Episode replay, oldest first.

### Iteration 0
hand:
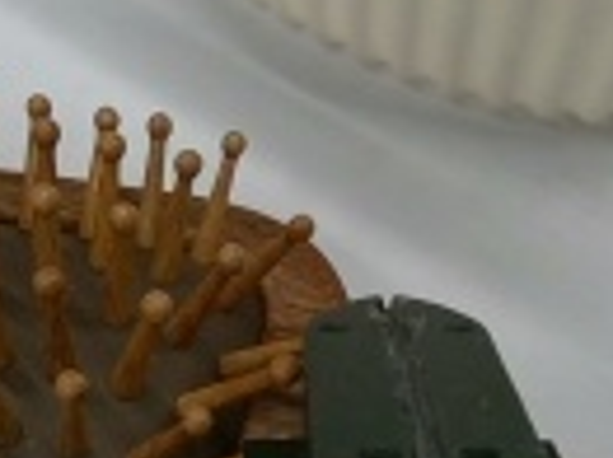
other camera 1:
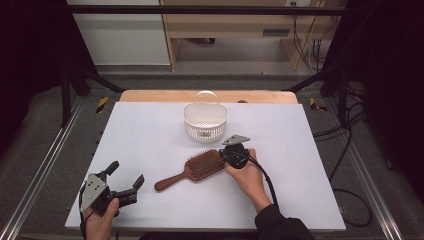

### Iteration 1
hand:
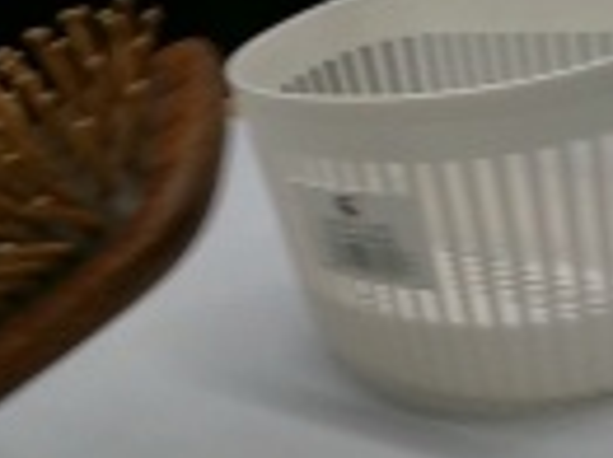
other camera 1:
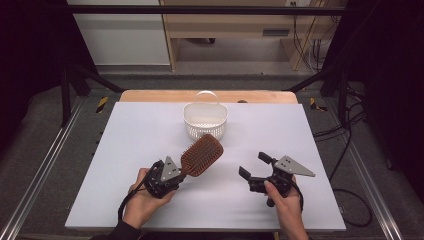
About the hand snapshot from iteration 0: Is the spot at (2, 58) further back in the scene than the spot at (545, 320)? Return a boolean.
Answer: True
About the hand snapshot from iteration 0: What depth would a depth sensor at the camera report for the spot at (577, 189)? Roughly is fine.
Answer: 152 millimeters.
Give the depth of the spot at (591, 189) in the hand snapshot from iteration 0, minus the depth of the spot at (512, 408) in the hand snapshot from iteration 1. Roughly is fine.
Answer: -145 millimeters.
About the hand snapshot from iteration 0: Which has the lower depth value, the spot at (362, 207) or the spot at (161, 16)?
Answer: The spot at (362, 207).
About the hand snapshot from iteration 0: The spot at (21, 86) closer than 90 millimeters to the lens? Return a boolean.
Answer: False
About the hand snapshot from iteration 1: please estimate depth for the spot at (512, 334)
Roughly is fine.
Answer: 281 millimeters.
